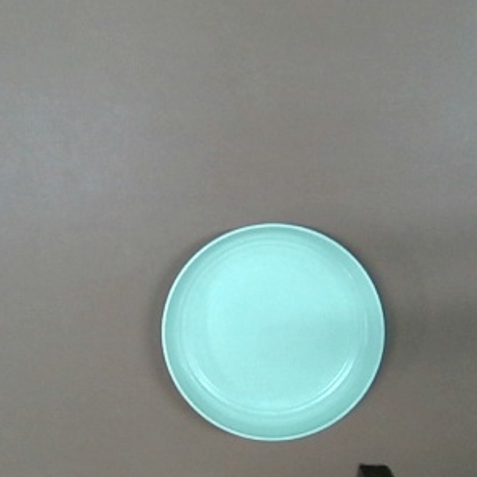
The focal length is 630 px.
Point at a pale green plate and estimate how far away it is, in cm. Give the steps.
Pixel: (274, 332)
Endpoints: (162, 332), (384, 332)
Size in pixels = 384 - 162 = 222 px
Actual size ≈ 19.9 cm
Depth = focal length · actual size / size in pixels = 630 · 19.9 / 222 = 56.5 cm
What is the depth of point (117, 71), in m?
0.564
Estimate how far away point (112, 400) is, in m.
0.599
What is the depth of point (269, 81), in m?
0.563
